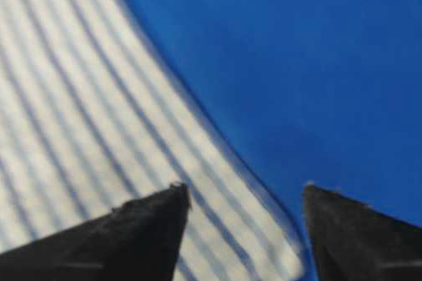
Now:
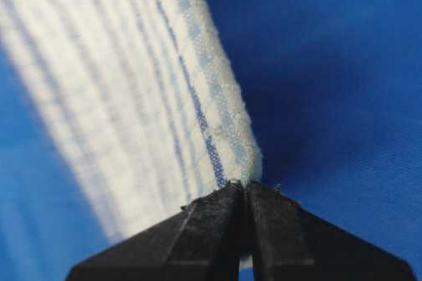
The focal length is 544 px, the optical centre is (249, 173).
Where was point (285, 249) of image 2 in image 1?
on the gripper
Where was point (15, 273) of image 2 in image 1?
out of view
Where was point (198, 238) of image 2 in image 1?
on the gripper
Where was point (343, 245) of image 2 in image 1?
on the gripper
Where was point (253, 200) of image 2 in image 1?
on the gripper
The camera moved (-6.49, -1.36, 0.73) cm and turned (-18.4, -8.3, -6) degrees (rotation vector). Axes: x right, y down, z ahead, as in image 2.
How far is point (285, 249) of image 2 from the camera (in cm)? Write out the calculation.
Same point in image 1: it moves with the camera, so can't triangulate
Depth ≈ 9.6 cm
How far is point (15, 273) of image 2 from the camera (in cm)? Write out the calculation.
Same point in image 1: out of view, so can't triangulate
Depth ≈ 29.1 cm
